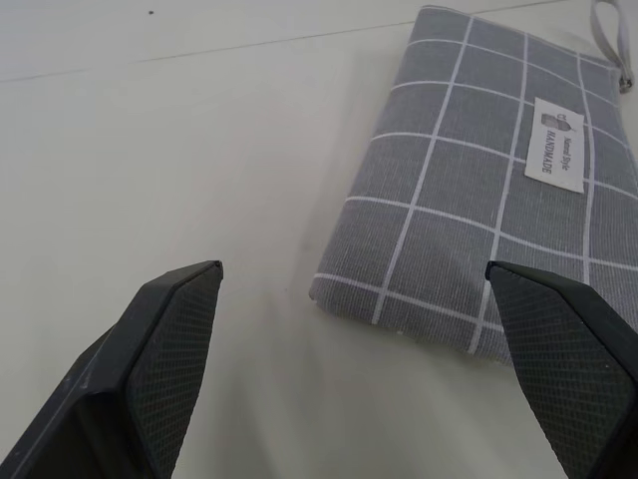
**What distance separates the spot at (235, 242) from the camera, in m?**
around 0.158 m

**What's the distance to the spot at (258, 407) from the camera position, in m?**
around 0.120 m

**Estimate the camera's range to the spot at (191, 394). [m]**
around 0.079 m

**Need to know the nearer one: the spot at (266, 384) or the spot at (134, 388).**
the spot at (134, 388)

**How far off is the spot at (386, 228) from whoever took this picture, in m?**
around 0.148 m

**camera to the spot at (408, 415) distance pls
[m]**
around 0.118 m

